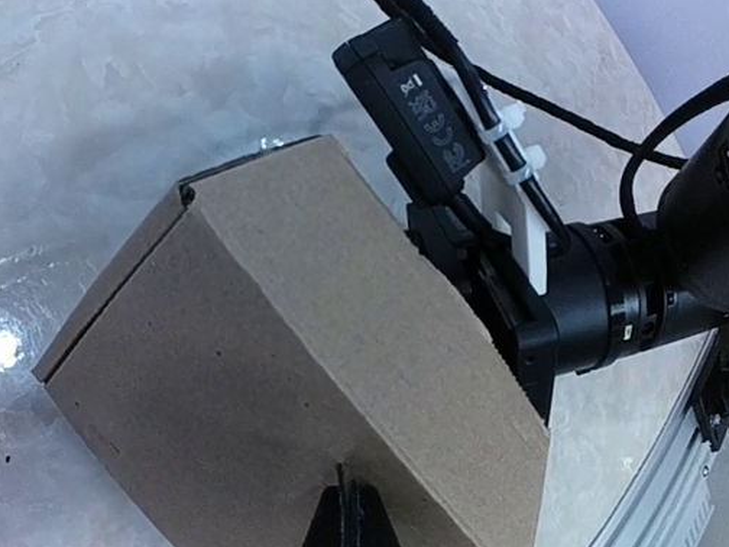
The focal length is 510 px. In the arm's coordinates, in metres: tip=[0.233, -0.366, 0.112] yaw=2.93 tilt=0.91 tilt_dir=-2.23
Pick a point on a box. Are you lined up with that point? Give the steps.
Box: at (402, 323)
Where the gripper would land if it went straight down: (217, 466)
Gap right in the picture: about 0.013 m
Gap up in the picture: about 0.039 m
Picture right, in the arm's axes = (cos(yaw), sin(yaw)) = (cos(2.93), sin(2.93)) = (-0.978, 0.210)
Picture up, in the arm's axes = (-sin(yaw), cos(yaw)) = (-0.210, -0.978)
Move = gap right * picture right + gap up * picture up = 0.013 * (-0.978, 0.210) + 0.039 * (-0.210, -0.978) = (-0.021, -0.035) m
Target = tip + move = (0.233, -0.366) + (-0.021, -0.035) = (0.212, -0.401) m
Length of the move = sqrt((-0.021)^2 + (-0.035)^2) = 0.041 m
Lined up (within 0.02 m)? 0.041 >= 0.02, so no
